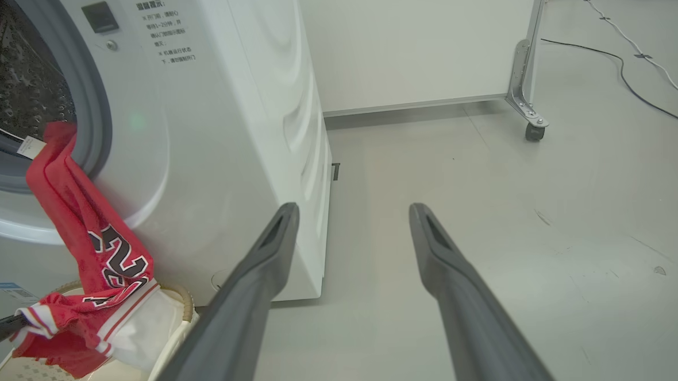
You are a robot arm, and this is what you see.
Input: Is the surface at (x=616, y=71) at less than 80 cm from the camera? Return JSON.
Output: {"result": false}
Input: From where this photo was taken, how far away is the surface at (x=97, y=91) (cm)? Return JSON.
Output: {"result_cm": 27.0}
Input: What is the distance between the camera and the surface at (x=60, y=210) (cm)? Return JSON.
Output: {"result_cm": 32.5}
